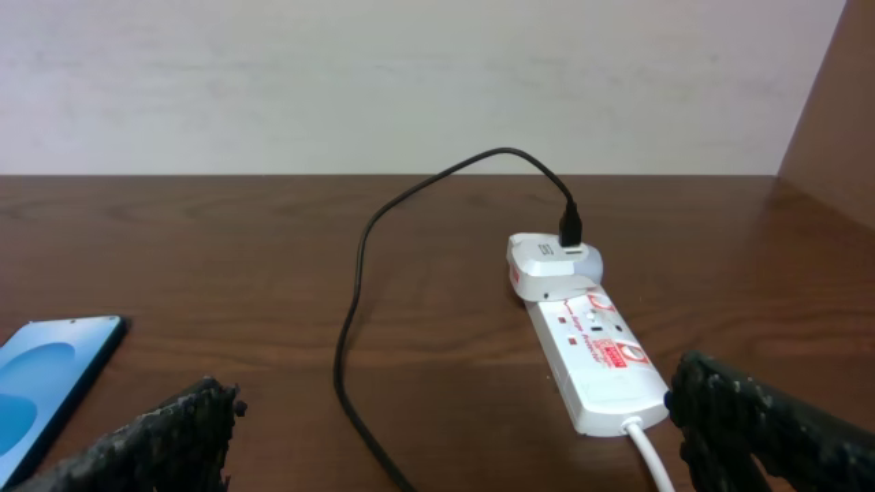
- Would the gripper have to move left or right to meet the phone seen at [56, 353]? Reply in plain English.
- To grasp the phone seen at [56, 353], the jaws have to slide left.
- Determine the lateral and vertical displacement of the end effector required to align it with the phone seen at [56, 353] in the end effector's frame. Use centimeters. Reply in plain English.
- To line the gripper up with the phone seen at [56, 353] in its own frame, it should move 26.4 cm to the left and 12.5 cm down.
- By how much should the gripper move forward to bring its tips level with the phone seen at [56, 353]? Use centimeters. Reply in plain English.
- The phone seen at [56, 353] lies ahead of the gripper tips, along the gripper axis, by 17.3 cm.
